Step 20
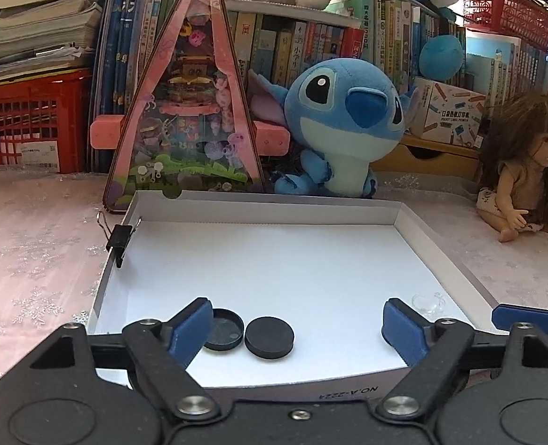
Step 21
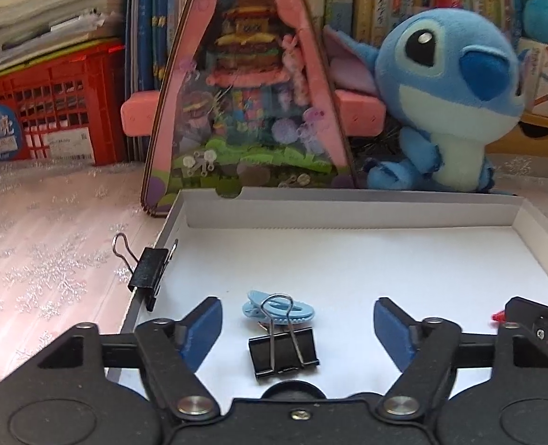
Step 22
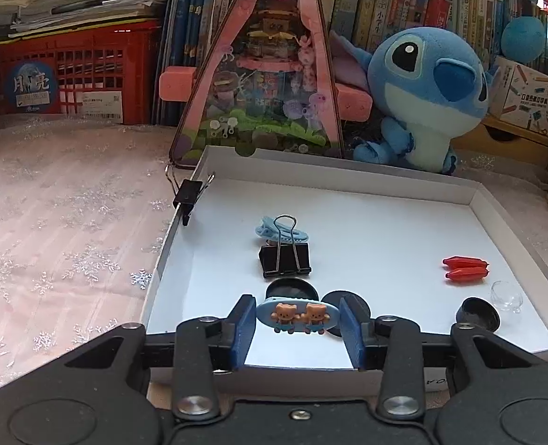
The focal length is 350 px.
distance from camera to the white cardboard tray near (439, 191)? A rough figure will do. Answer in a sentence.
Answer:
The white cardboard tray near (439, 191) is at a depth of 0.35 m.
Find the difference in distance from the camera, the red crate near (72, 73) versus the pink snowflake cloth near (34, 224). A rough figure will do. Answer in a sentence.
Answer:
Compared with the pink snowflake cloth near (34, 224), the red crate near (72, 73) is farther from the lens by 0.13 m.
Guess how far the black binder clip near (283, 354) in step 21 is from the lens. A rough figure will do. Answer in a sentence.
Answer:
The depth of the black binder clip near (283, 354) in step 21 is 0.17 m.
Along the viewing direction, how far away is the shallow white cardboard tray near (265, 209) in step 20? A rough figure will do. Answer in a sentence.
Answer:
The shallow white cardboard tray near (265, 209) in step 20 has a depth from the camera of 0.37 m.
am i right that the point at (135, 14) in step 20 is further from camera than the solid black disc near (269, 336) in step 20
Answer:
Yes.
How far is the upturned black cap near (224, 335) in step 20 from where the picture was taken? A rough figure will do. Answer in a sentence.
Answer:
By my estimate, the upturned black cap near (224, 335) in step 20 is 0.23 m from the camera.
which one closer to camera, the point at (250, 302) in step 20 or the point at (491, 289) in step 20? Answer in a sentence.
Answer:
For the point at (250, 302) in step 20 versus the point at (491, 289) in step 20, closer to the camera is the point at (250, 302) in step 20.
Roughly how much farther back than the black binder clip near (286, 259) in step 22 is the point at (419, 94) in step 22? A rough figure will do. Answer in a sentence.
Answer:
The range offset of the point at (419, 94) in step 22 beyond the black binder clip near (286, 259) in step 22 is 0.07 m.
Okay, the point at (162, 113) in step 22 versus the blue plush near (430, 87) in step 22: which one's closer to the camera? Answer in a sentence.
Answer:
Between the point at (162, 113) in step 22 and the blue plush near (430, 87) in step 22, the lens is nearest to the blue plush near (430, 87) in step 22.
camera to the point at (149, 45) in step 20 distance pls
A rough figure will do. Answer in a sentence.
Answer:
The estimated depth of the point at (149, 45) in step 20 from the camera is 0.38 m.
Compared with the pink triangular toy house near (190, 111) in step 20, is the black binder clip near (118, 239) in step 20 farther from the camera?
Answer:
No.
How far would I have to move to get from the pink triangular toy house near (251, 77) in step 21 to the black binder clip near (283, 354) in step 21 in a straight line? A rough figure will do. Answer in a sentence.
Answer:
The actual distance between the pink triangular toy house near (251, 77) in step 21 and the black binder clip near (283, 354) in step 21 is close to 0.20 m.
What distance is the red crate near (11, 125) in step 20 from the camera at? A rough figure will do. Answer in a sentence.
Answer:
The camera sees the red crate near (11, 125) in step 20 at a depth of 0.37 m.
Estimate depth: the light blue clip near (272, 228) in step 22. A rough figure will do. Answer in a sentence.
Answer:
By my estimate, the light blue clip near (272, 228) in step 22 is 0.26 m from the camera.
